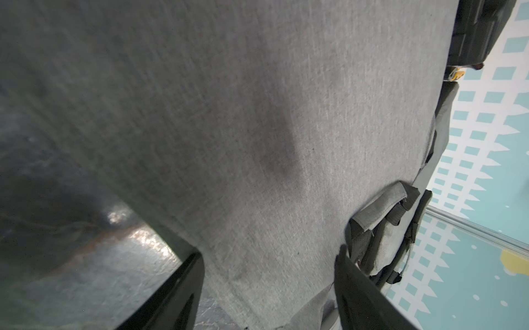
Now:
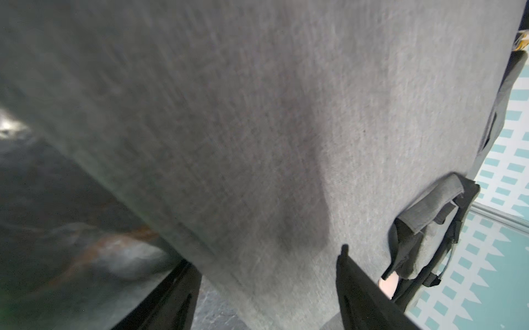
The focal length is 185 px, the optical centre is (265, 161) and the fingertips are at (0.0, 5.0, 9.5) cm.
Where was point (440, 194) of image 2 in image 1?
[387, 198]
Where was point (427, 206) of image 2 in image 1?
[375, 208]
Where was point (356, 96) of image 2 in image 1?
[304, 124]
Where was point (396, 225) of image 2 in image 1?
[350, 224]
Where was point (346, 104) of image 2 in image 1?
[296, 130]
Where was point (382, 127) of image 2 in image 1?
[328, 146]
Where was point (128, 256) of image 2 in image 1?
[120, 250]
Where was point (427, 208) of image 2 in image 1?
[375, 209]
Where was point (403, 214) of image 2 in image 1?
[356, 215]
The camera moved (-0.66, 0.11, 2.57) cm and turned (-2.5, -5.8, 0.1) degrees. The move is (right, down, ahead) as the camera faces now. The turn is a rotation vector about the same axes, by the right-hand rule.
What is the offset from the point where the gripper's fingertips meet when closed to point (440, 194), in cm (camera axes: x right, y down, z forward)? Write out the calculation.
Match in image 1: (387, 198)
Lens distortion: small
With the camera's turn undone = (387, 198) rotated by (2.5, 5.8, -0.1) degrees = (415, 192)
Parallax in x = 415 - 440 = -25 px
Pixels from centre = 415 - 265 = 150 px
Depth = (focal length × move right - pixels from centre × move ahead) / parallax = (185 × (-0.66) - 150 × 2.57) / (-25) = (-122.1 - 385.5) / (-25) = -507.6 / (-25) = 20.3 cm
Right of the camera ≈ 19.3 cm
Down from the camera ≈ 3.4 cm
Offset = (right, down, depth) - fingertips = (19.3, 3.4, 20.3) - (0.0, 5.0, 9.5) = (19.3, -1.6, 10.8) cm
Between the fingers? no
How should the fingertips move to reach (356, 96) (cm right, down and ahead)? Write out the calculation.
Match in image 1: (304, 124)
Lens distortion: small
With the camera's turn undone = (304, 124) rotated by (2.5, 5.8, -0.1) degrees = (324, 114)
Parallax in x = 324 - 356 = -32 px
Pixels from centre = 324 - 265 = 59 px
Depth = (focal length × move right - pixels from centre × move ahead) / parallax = (185 × (-0.66) - 59 × 2.57) / (-32) = (-122.1 - 151.63) / (-32) = -273.73 / (-32) = 8.6 cm
Right of the camera ≈ 4.2 cm
Down from the camera ≈ -2.8 cm
Offset = (right, down, depth) - fingertips = (4.2, -2.8, 8.6) - (0.0, 5.0, 9.5) = (4.2, -7.8, -0.9) cm
Between the fingers? no
